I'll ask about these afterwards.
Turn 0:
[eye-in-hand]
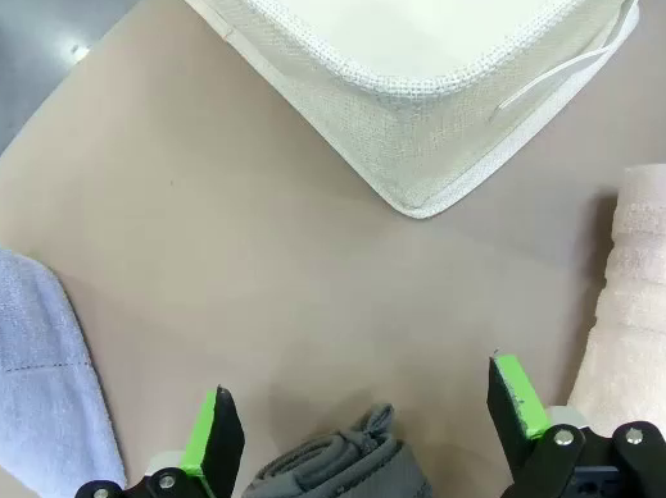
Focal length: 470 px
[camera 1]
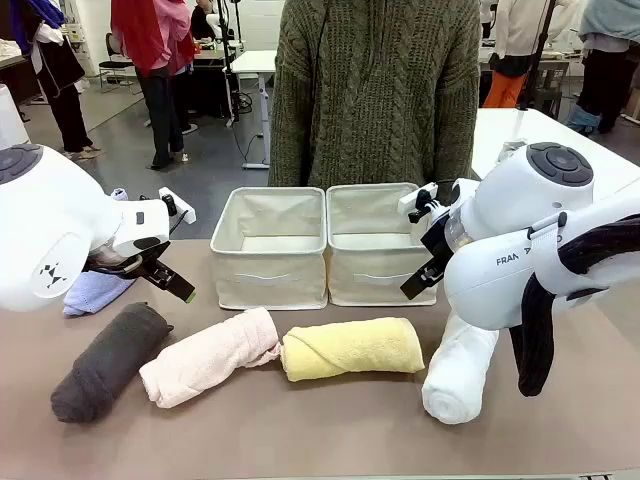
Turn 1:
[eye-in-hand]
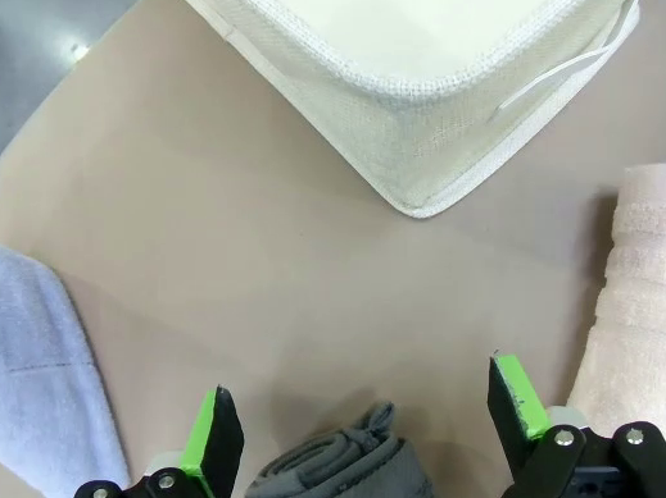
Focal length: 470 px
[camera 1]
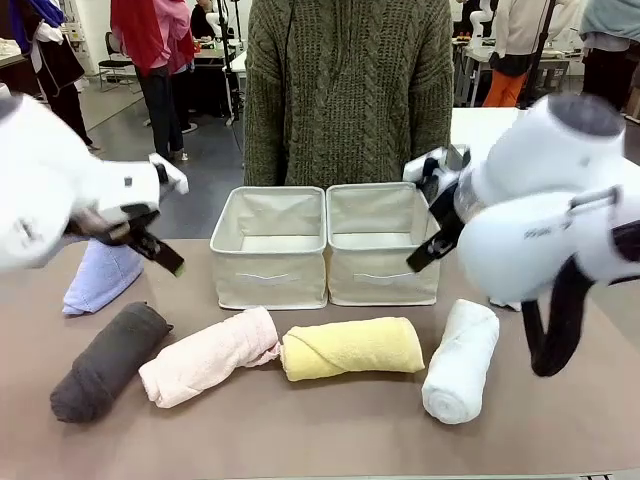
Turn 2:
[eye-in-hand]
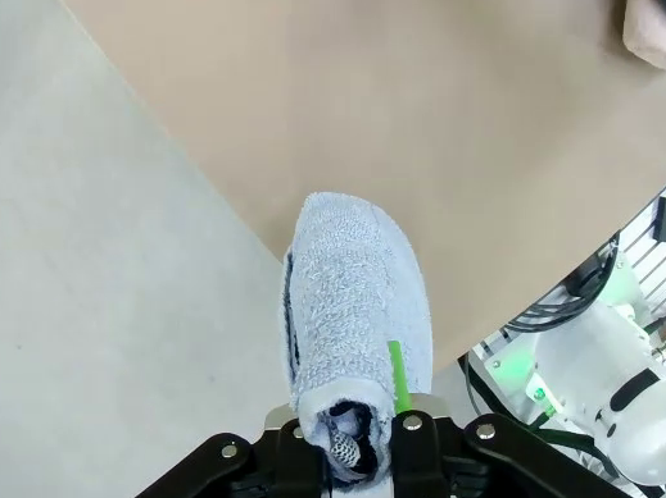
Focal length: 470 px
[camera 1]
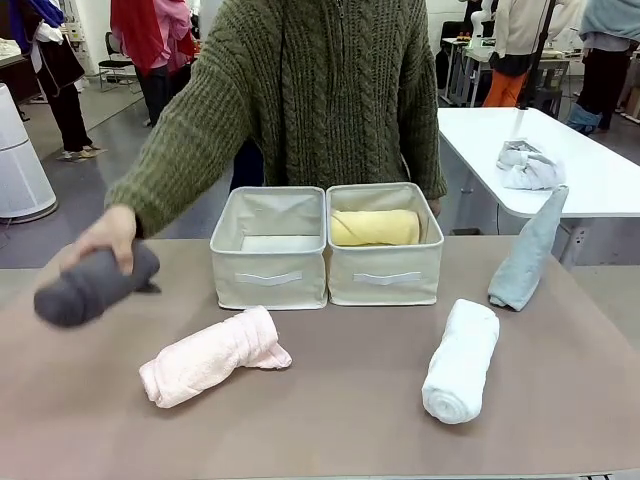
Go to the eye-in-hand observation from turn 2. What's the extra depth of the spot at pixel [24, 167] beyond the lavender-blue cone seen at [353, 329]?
roughly 42.3 inches

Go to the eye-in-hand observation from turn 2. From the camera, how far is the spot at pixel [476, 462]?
roughly 3.9 inches

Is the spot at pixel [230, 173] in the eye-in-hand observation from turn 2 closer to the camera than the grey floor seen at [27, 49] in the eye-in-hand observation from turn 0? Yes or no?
yes

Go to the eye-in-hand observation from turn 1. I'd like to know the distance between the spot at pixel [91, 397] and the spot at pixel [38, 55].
roughly 68.4 inches

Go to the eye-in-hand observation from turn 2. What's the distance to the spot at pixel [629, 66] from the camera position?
roughly 13.5 inches

